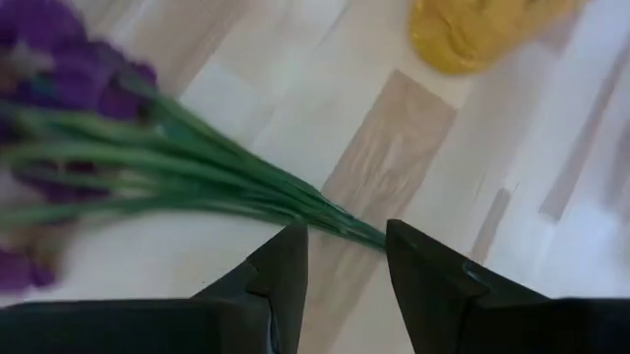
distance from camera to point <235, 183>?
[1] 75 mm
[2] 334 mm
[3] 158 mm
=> 3
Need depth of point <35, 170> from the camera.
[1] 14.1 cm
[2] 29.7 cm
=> 1
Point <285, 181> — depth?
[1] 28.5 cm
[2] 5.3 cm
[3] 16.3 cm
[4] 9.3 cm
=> 3
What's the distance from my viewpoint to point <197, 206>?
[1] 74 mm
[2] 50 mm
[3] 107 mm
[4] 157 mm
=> 4
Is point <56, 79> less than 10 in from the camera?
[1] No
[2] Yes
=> 2
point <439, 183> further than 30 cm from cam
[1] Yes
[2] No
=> 2
